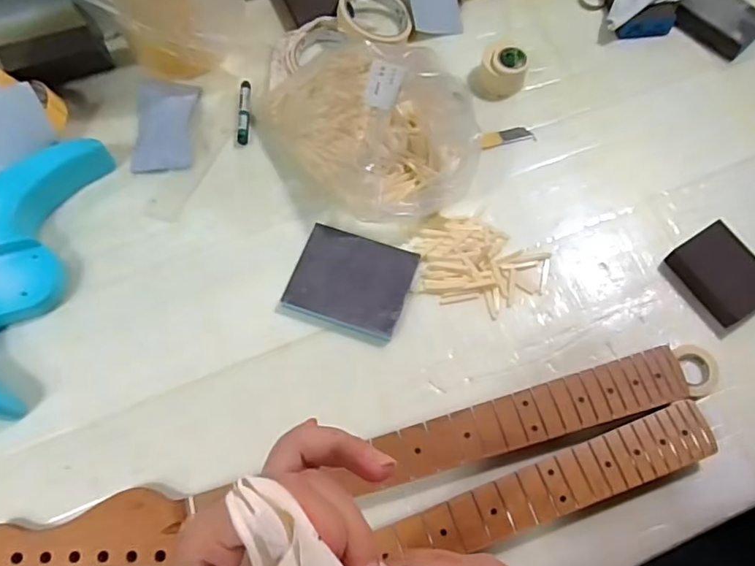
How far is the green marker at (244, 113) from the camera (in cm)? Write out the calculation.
Edge pixels: (247, 80), (242, 146)
True size across the view: about 7.8 cm
Size in pixels = sqrt((247 - 242)^2 + (146 - 80)^2) = 66 px
Focal length: about 540 px
Distance from the camera = focal length * true size / size in pixels = 540 * 7.8 / 66 = 63.8 cm
